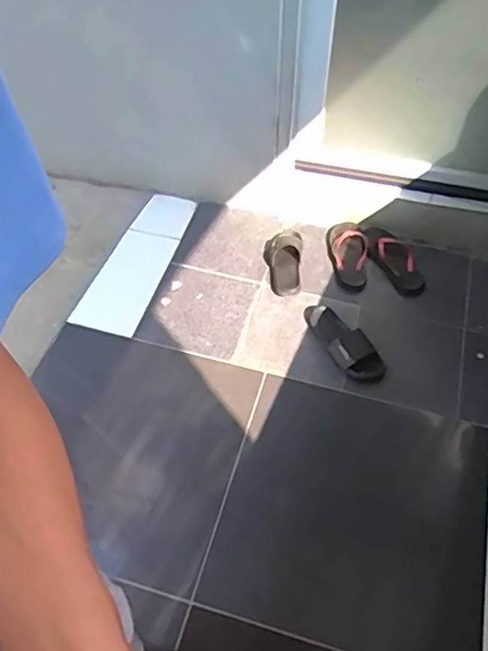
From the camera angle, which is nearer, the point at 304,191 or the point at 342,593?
the point at 342,593

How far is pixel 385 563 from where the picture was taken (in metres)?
1.46

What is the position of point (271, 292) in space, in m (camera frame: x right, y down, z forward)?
(0.082, -0.097, 1.679)

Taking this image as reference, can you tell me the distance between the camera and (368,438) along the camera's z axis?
1444 mm

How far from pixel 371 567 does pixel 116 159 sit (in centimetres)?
153.1

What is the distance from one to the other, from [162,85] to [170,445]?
44.00 inches

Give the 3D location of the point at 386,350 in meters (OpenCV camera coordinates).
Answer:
(0.418, 0.074, 1.664)

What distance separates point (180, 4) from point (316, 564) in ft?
5.23

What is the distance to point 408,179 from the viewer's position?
1.67 m

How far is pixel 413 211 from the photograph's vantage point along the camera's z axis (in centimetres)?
172.5

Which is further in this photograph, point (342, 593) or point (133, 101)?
point (133, 101)

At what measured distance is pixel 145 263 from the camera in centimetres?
177.4

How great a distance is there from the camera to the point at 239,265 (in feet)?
5.71

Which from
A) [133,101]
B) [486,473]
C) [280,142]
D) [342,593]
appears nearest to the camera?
[486,473]

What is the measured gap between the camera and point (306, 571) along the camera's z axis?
1531 millimetres

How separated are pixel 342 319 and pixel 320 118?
59.9 centimetres

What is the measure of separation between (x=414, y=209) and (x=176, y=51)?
85.5 centimetres

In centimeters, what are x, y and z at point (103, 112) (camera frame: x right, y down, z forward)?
(-47.4, -72.0, 193.7)

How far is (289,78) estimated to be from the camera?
1.57 meters

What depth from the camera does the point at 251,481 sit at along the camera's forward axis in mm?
1591

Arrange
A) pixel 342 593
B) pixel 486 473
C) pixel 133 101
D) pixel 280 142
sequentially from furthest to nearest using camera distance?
pixel 133 101
pixel 280 142
pixel 342 593
pixel 486 473

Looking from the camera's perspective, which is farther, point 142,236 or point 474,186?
point 142,236

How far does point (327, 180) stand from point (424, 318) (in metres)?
0.52
